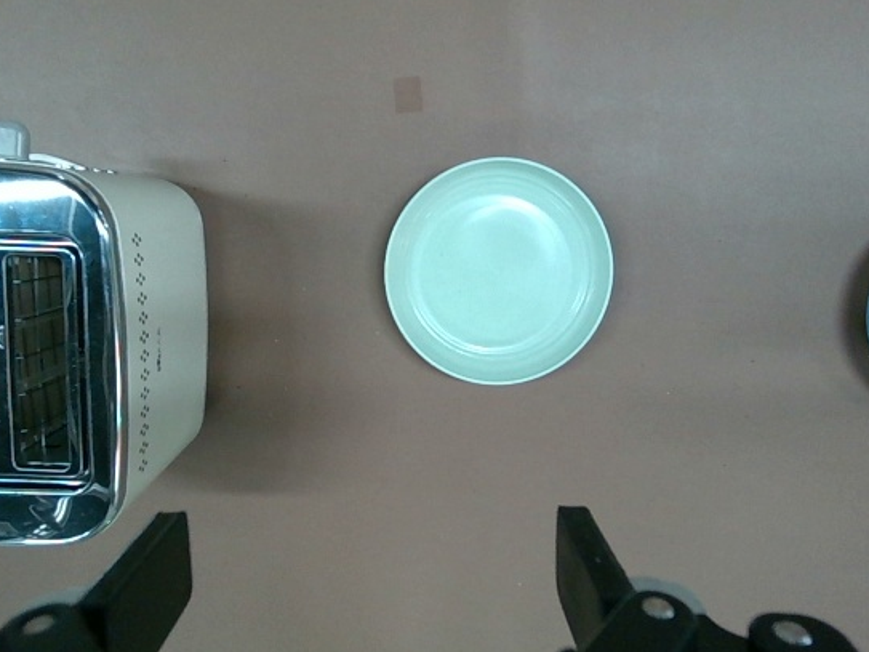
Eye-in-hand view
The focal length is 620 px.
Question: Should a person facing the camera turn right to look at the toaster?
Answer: yes

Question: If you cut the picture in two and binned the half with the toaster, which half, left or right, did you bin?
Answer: left

